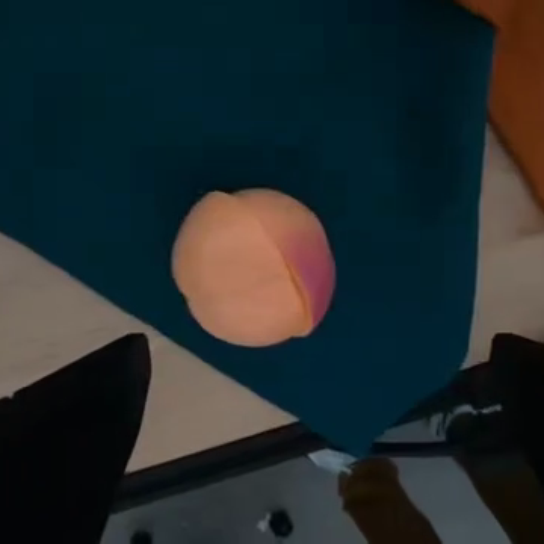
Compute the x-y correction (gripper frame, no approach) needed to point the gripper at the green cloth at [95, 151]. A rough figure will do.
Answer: Left 0.07 m, then up 0.04 m
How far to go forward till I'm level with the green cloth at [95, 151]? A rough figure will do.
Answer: 0.07 m
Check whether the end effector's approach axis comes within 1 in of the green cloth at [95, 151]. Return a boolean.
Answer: False
